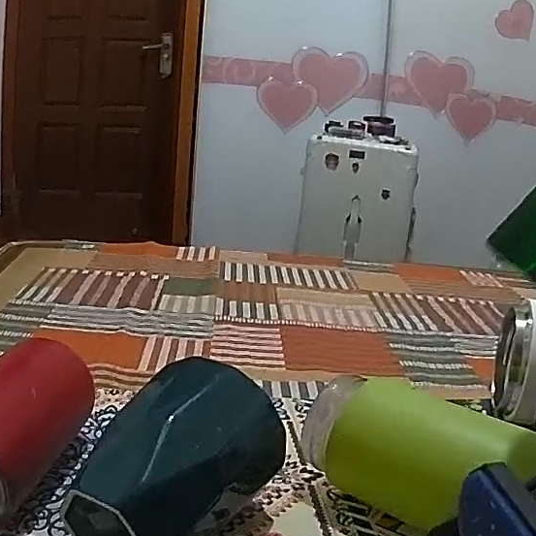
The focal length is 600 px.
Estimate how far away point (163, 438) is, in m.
0.23
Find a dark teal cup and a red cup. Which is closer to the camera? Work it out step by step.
Dark teal cup: pixel (177, 464), depth ≈ 21.9 cm
Red cup: pixel (8, 425), depth ≈ 24.4 cm
Comparison: 21.9 < 24.4
Closer to the camera: dark teal cup
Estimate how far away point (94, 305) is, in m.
1.03
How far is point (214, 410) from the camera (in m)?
0.24
